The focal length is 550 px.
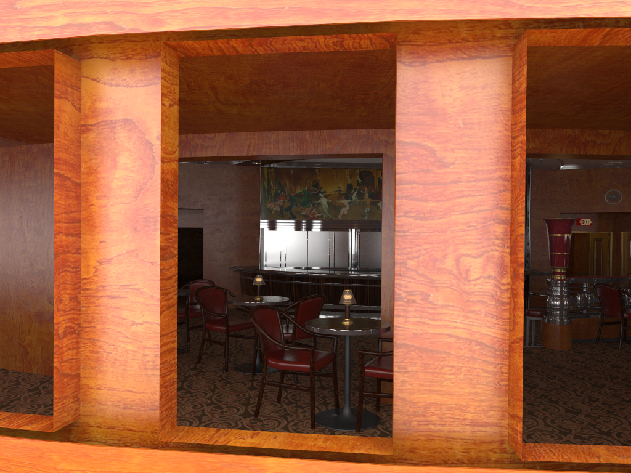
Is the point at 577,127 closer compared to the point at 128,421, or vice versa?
the point at 128,421

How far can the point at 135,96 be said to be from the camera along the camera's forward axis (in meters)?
2.15

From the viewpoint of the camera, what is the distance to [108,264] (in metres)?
2.18

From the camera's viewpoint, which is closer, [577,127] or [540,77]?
[540,77]

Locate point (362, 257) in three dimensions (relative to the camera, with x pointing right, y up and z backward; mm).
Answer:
(1208, -339, -14187)

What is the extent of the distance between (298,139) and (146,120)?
8.19ft

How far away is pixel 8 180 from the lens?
5.51m

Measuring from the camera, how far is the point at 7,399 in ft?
14.8

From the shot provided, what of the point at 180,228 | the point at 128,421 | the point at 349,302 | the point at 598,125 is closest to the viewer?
the point at 128,421

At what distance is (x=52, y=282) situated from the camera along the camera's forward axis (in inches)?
207

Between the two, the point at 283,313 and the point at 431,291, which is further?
the point at 283,313

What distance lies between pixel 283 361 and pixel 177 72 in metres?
2.45

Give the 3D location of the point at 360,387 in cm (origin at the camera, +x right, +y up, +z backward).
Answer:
(31, -101, -382)

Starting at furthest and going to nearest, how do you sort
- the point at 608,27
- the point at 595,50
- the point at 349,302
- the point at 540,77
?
the point at 349,302
the point at 540,77
the point at 595,50
the point at 608,27

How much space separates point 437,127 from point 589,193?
43.8 feet

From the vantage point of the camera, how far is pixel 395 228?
6.61 ft

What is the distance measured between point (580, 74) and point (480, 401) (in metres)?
1.95

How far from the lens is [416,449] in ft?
6.62

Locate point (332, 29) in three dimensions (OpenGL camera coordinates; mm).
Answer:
(63, 801, -2035)

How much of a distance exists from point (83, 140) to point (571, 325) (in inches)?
248

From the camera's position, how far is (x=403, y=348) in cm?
202

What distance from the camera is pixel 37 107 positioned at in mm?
3812

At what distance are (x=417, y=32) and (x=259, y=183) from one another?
11.9m
